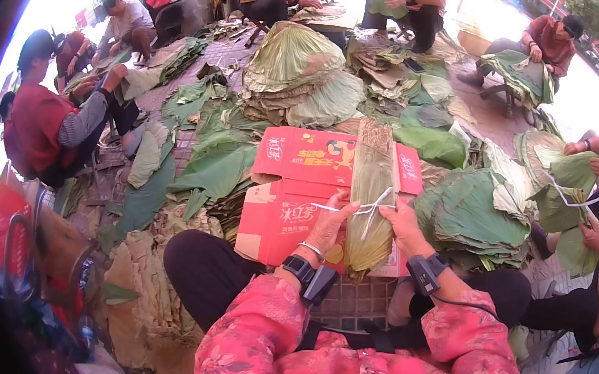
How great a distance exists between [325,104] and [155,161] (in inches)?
32.71

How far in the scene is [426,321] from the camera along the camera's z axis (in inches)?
12.11

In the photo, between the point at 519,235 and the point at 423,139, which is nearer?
the point at 519,235

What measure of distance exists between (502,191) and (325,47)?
2.981 feet

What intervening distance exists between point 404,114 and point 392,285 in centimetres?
72.3

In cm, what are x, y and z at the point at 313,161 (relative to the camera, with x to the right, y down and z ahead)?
(3.6, -6.6, 61.1)

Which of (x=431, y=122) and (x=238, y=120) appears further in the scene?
(x=238, y=120)

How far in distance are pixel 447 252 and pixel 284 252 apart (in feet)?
1.290

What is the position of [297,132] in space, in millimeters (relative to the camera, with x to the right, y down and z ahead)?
(-9, -155, 661)

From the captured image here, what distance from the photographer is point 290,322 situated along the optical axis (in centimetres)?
30.9

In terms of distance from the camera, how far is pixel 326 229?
42.4 centimetres

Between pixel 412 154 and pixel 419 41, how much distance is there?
0.967m

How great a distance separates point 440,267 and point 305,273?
23.3cm

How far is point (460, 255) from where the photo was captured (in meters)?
0.448

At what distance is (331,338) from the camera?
12.96 inches

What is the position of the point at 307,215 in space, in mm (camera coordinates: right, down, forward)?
(19, 66, 547)

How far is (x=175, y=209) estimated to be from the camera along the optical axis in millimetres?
747

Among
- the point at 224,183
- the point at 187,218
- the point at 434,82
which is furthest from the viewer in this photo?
the point at 434,82

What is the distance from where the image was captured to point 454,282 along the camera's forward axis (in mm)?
305

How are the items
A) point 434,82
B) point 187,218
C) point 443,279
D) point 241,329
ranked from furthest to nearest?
point 434,82 > point 187,218 > point 443,279 > point 241,329

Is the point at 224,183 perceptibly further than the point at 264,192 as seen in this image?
Yes

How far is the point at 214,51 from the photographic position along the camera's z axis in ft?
4.770

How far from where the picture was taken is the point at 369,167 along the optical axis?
0.475 meters
